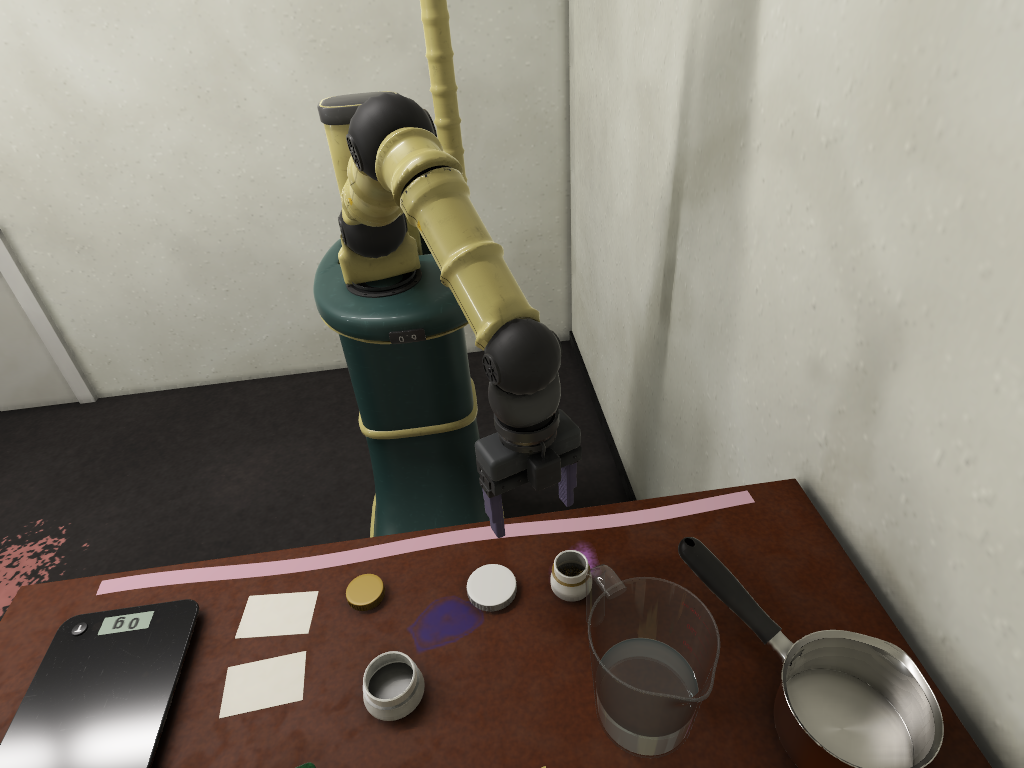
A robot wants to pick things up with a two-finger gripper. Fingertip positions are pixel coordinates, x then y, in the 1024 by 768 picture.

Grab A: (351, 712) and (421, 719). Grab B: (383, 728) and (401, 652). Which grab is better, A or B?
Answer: B

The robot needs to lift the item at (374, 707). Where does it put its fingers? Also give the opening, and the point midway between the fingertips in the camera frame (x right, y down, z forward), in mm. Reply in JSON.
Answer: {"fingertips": [[356, 707], [429, 672]], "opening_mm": 84, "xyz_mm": [-131, 337, 700]}

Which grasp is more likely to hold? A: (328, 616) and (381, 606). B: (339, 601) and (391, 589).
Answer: B

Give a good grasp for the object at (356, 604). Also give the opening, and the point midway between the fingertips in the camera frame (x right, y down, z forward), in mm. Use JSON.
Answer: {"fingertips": [[337, 605], [393, 582]], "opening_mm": 72, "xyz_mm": [-186, 267, 808]}

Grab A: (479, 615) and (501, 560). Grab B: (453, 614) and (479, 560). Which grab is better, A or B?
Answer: A

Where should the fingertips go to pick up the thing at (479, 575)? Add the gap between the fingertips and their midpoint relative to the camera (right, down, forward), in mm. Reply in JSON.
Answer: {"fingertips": [[457, 593], [525, 582]], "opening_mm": 87, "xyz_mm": [-26, 259, 803]}

